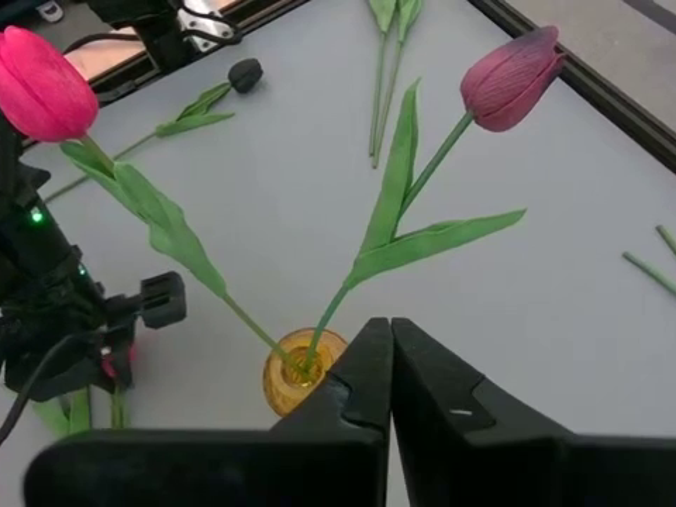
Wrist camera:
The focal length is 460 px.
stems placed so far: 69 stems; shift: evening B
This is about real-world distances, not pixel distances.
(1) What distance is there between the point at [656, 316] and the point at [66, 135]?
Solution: About 17.5 in.
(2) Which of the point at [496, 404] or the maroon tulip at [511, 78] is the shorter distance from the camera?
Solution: The point at [496, 404] is nearer the lens.
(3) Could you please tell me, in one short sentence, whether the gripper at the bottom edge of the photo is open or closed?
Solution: The gripper is closed, with its fingertips together.
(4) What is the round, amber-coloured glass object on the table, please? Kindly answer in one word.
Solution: Vase
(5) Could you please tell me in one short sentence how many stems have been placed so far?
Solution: So far, 69 stems have been placed.
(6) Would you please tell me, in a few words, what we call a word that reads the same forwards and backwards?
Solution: It's called a palindrome.
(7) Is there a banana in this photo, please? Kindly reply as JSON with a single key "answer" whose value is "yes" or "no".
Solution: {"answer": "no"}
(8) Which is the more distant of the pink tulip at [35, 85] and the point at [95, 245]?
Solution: The farther one is the point at [95, 245].
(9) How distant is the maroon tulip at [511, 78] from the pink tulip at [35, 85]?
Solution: It's about 7.9 in.
